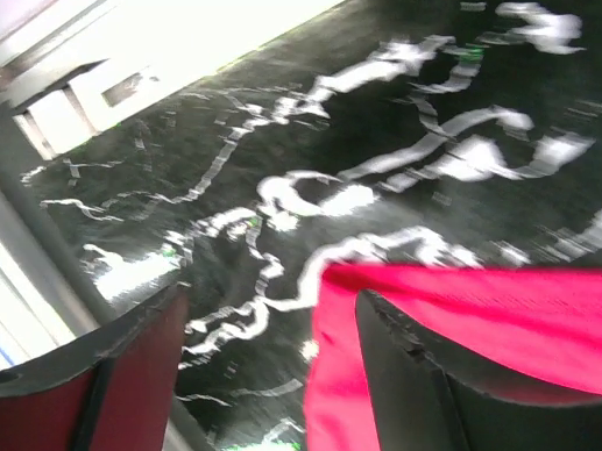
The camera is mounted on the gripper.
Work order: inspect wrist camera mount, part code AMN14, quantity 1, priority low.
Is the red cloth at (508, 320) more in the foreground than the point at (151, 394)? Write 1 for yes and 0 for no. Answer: 0
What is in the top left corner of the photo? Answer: A white object, only partly in view
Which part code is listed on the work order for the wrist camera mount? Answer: AMN14
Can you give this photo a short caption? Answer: Gripper reaching for pinkish-red fabric
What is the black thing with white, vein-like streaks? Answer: A marble-patterned surface
